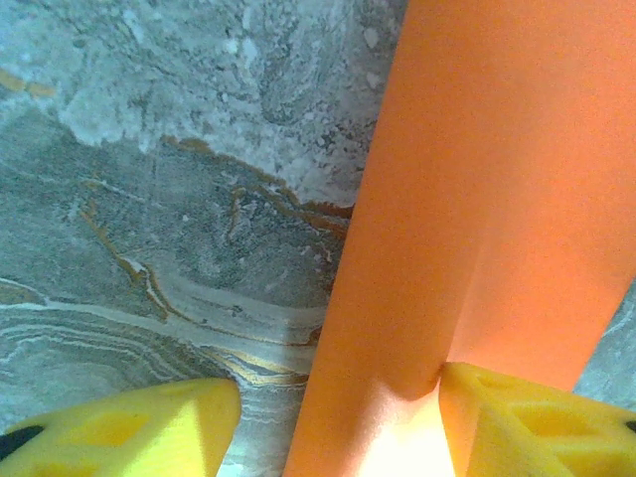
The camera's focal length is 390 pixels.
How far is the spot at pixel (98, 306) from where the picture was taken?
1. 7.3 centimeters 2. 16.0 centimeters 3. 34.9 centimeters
1. 7.3 centimeters
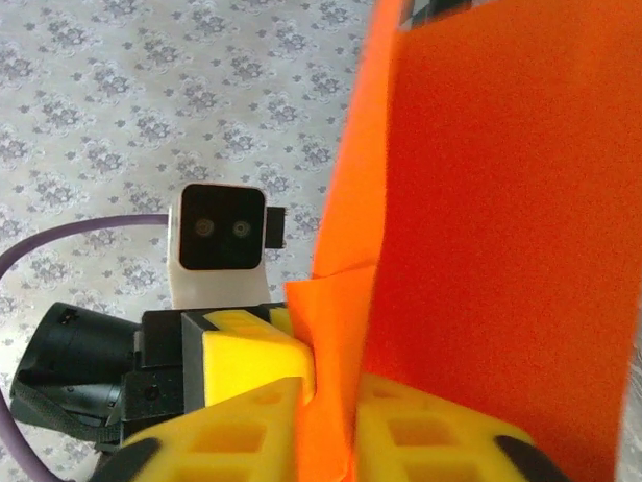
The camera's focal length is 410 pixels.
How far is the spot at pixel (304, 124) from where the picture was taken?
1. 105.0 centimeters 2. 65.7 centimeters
2. 65.7 centimeters
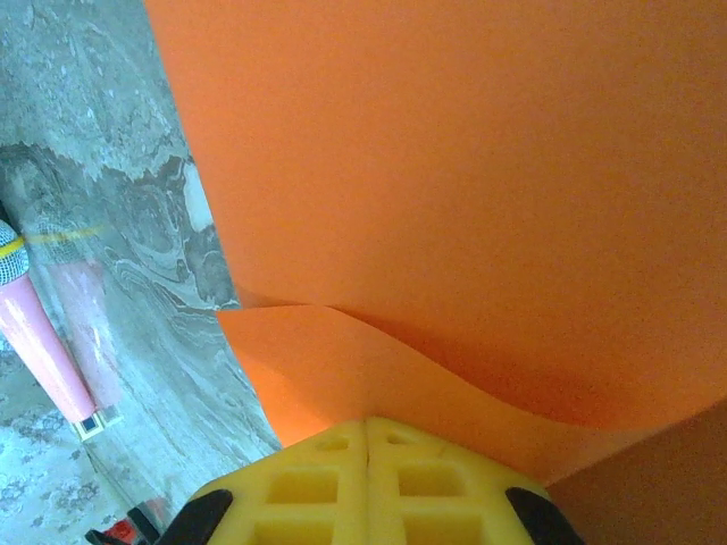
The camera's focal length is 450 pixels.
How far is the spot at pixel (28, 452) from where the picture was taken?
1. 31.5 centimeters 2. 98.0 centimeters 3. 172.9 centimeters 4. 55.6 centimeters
4. 55.6 centimeters
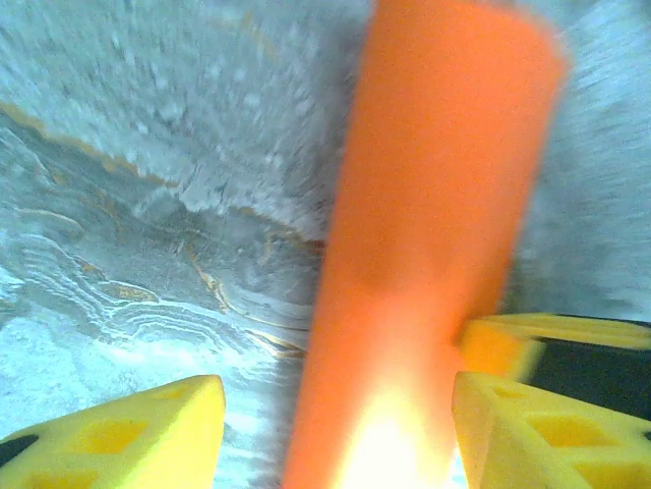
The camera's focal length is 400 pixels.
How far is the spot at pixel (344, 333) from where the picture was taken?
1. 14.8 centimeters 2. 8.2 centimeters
1. 14.8 centimeters
